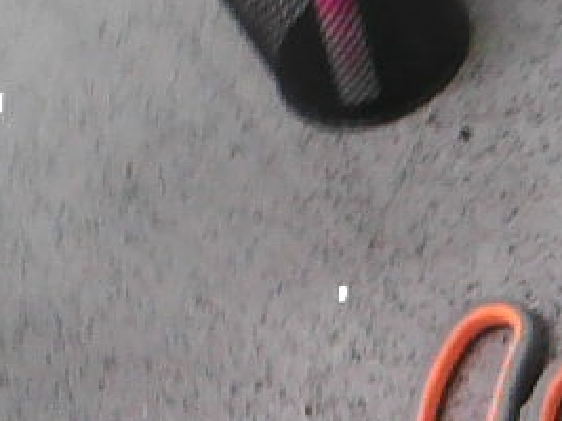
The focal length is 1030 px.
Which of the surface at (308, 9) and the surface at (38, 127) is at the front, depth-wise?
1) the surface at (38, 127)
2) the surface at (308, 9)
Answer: 2)
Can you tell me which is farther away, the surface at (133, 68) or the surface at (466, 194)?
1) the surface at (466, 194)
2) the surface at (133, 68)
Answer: 2)
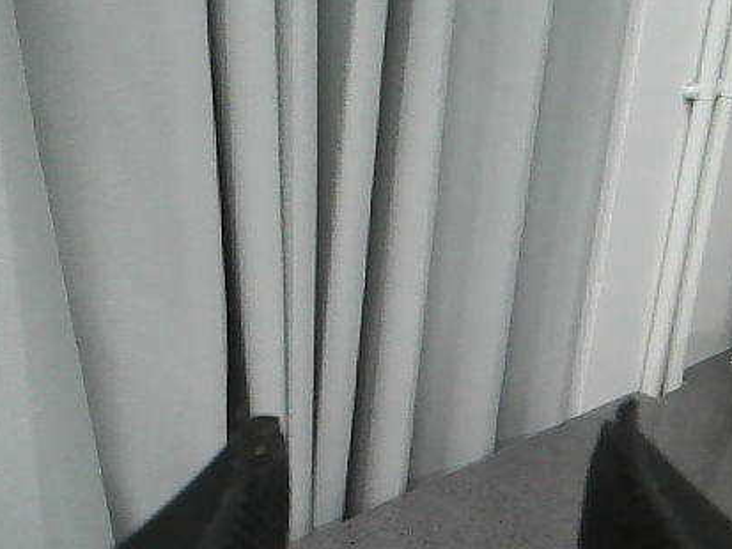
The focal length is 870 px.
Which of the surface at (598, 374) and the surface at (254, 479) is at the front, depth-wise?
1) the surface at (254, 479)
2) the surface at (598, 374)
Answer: 1)
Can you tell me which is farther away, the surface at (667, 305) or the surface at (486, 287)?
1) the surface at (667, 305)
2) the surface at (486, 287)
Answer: 1)
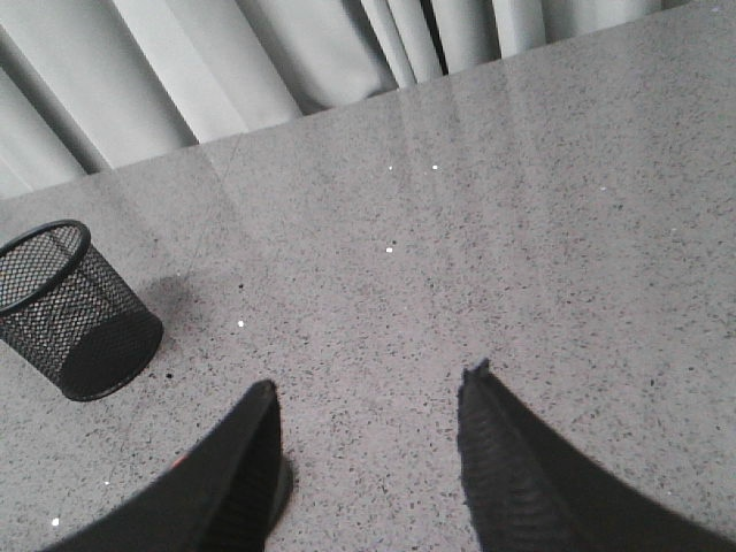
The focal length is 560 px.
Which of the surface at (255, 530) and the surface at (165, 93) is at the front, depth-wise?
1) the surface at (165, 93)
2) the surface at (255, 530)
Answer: 2)
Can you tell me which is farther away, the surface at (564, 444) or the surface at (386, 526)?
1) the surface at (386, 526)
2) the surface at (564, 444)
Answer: 1)
